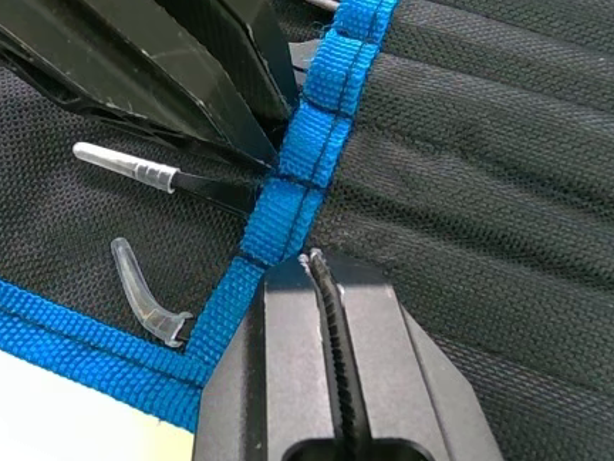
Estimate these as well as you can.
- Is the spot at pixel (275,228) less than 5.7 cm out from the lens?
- Nope
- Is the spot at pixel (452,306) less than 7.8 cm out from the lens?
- Nope
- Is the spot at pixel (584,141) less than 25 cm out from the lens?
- Yep
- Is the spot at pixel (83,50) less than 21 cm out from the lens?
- Yep
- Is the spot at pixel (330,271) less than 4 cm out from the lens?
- Nope
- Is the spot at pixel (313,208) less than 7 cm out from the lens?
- Nope
